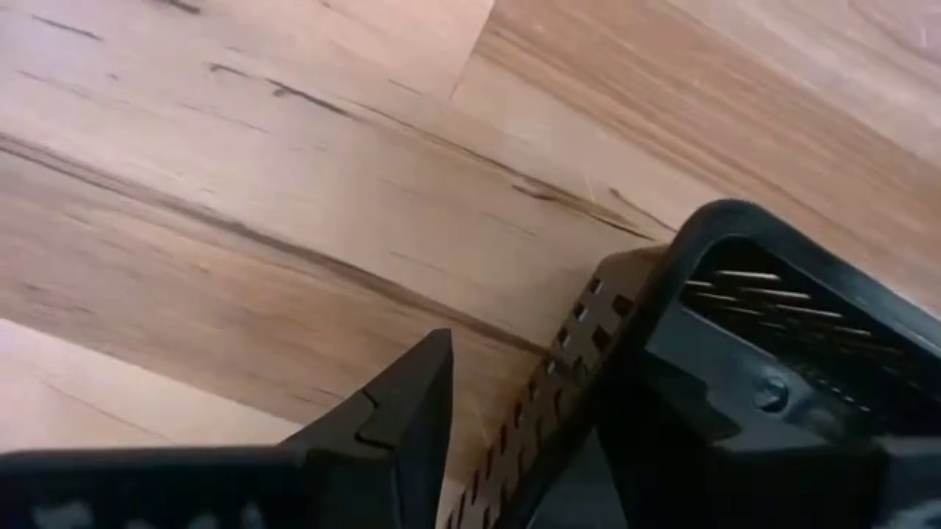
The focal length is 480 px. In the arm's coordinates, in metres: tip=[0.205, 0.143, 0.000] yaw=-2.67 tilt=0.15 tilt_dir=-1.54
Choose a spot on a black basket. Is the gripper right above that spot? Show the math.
Black basket: at (812, 398)
Spot straight below the gripper: (526, 348)
Error right in the image ~ 0.084 m
Error up in the image ~ -0.024 m
Image right, in the arm's axes = (cos(yaw), sin(yaw)) = (cos(-2.67), sin(-2.67)) = (-0.891, -0.454)
Image up, in the arm's axes = (-sin(yaw), cos(yaw)) = (0.454, -0.891)
Move = error right * image right + error up * image up = 0.084 * (-0.891, -0.454) + (-0.024) * (0.454, -0.891) = (-0.086, -0.017) m
New position = tip + move = (0.205, 0.143) + (-0.086, -0.017) = (0.119, 0.126) m
Distance to move = sqrt((-0.086)**2 + (-0.017)**2) = 0.088 m
Lined up (within 0.02 m)? 0.088 >= 0.02, so no
